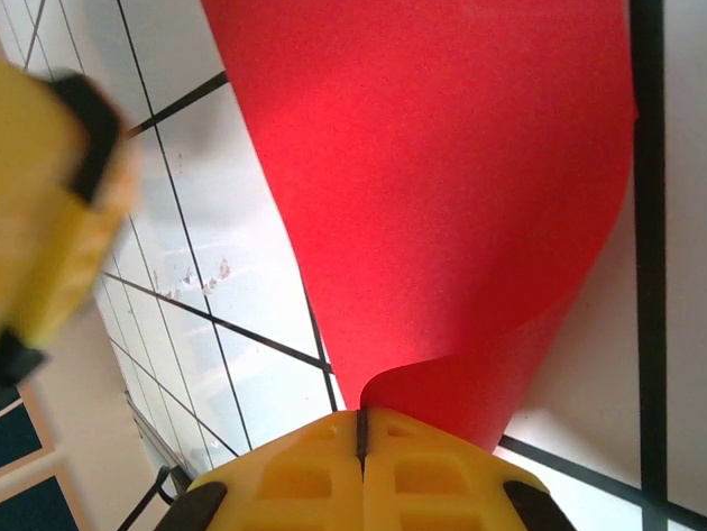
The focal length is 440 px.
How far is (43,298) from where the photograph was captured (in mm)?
98

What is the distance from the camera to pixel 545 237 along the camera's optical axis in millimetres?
76

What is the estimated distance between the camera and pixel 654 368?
7.1 cm

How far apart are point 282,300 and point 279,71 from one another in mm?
79

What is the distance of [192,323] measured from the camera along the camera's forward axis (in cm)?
26.3

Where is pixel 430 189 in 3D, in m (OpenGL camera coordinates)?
(0.016, 0.016, -0.092)

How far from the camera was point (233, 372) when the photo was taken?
0.762 ft

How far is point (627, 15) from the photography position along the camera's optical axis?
60 millimetres

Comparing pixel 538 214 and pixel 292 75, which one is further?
pixel 292 75

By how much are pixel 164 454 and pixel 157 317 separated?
27.9 centimetres

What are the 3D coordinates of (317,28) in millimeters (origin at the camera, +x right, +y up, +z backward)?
(-9, 55, -104)

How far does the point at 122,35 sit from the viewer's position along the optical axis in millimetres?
202

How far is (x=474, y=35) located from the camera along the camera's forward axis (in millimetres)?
75

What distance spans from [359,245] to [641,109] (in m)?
0.068

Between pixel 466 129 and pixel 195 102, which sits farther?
pixel 195 102

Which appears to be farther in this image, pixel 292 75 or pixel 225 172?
pixel 225 172

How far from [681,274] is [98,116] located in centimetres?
10.8

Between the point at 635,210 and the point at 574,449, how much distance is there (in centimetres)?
5.0

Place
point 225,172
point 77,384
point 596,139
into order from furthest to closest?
1. point 77,384
2. point 225,172
3. point 596,139

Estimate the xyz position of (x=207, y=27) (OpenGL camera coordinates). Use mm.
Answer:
(-47, 77, -143)

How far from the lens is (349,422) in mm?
82

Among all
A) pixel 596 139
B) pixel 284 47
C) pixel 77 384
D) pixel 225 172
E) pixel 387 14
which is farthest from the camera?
pixel 77 384

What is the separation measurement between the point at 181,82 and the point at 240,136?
0.045 meters
